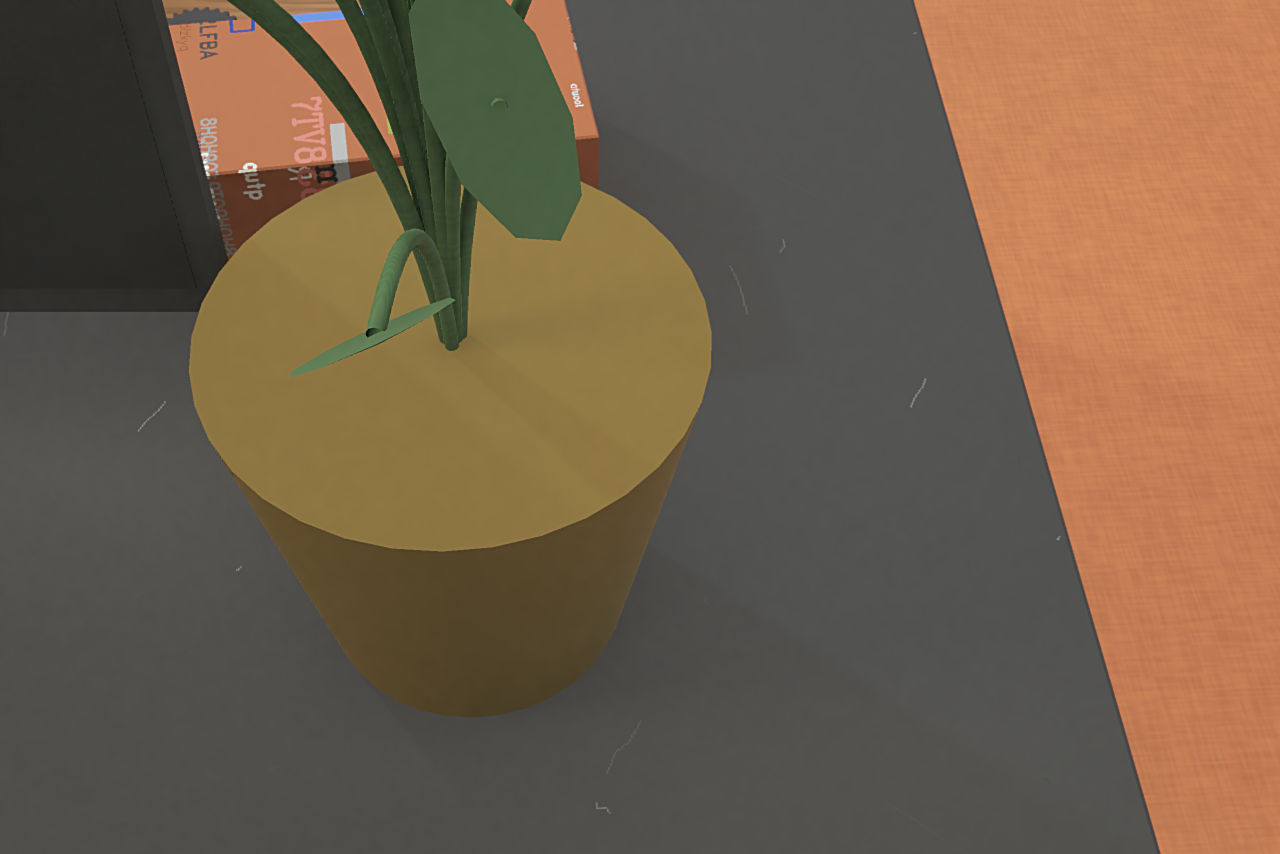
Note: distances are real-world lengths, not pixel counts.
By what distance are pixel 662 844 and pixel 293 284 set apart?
0.657 ft

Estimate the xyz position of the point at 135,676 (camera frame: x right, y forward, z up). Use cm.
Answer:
(-16.3, 49.2, -8.1)

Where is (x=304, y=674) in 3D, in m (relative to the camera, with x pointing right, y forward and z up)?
(-0.109, 0.495, -0.081)

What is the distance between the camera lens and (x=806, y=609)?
51.6 centimetres

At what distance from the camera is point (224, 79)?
23.26 inches

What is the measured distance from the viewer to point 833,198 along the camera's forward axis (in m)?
0.643

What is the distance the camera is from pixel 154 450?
549mm

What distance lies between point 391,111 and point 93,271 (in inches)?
5.92

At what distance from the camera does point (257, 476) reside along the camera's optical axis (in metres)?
0.386

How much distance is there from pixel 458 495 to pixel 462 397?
32 mm

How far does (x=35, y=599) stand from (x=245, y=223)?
0.161 metres

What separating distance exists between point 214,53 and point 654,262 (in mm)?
257

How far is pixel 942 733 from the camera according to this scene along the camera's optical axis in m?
0.489

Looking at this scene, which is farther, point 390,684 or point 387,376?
point 390,684

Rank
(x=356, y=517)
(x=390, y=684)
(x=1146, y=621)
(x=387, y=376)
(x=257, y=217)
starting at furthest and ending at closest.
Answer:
(x=1146, y=621)
(x=257, y=217)
(x=390, y=684)
(x=387, y=376)
(x=356, y=517)

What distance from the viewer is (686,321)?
42.4 centimetres

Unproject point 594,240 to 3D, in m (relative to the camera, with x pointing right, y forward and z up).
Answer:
(-0.013, 0.442, 0.054)

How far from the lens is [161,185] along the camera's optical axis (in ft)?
1.396

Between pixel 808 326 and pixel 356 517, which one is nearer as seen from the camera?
pixel 356 517

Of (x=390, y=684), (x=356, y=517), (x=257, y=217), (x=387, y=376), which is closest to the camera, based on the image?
(x=356, y=517)

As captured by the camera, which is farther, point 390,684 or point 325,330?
point 390,684

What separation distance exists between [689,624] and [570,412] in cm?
13.4

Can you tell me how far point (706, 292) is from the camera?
1.990 ft
